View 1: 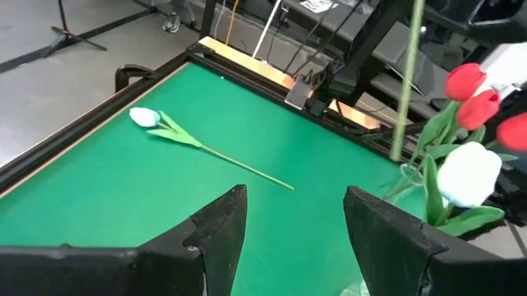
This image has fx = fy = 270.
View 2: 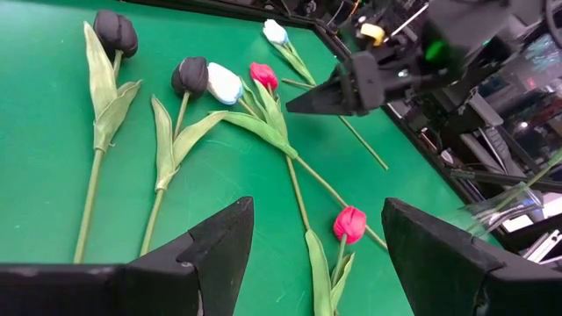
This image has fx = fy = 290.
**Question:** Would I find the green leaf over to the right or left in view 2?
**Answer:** left

